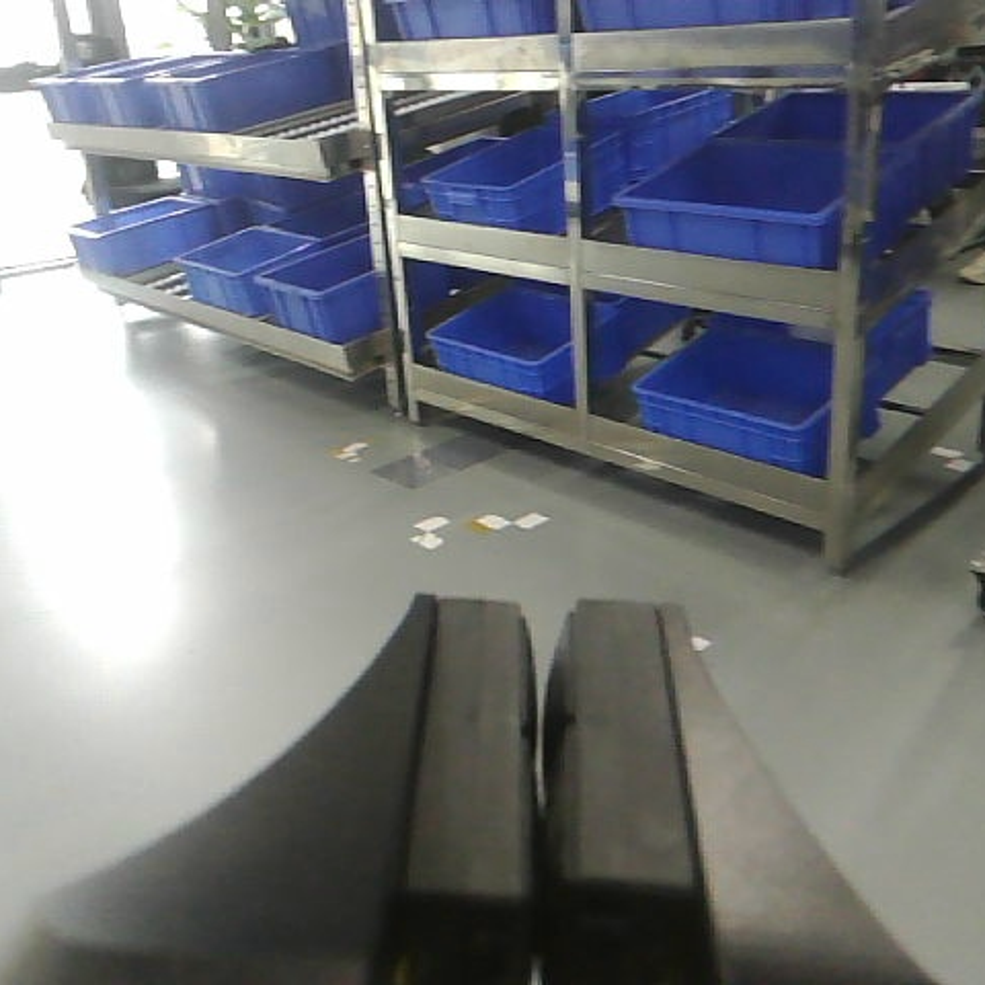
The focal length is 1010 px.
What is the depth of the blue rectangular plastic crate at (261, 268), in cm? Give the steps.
Actual span ~ 43.1 cm
Edges: (194, 296), (318, 246)
Apparent span = sqrt((318 - 194)**2 + (296 - 246)**2) = 134 px
Depth = focal length * actual span / apparent span = 1010 * 43.1 / 134 = 324.9 cm
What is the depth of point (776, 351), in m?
2.166
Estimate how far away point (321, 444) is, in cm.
261.9
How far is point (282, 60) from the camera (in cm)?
293.0
